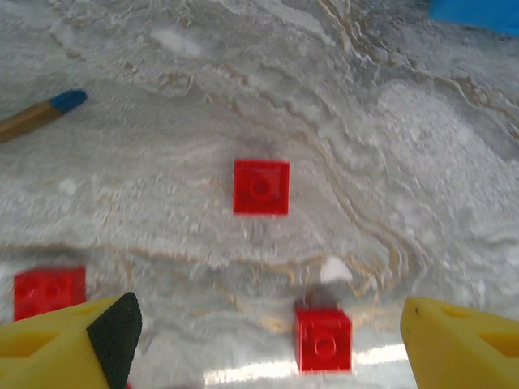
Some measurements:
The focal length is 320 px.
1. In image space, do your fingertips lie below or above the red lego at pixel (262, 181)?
below
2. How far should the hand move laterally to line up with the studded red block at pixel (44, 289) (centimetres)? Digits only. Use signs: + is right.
-12.7
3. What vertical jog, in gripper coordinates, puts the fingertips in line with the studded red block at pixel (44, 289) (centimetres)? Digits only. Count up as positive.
-5.4
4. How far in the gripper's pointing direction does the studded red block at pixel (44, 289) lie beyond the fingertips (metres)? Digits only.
0.068
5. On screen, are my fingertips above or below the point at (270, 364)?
above
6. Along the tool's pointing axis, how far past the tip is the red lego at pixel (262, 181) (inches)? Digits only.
4.0
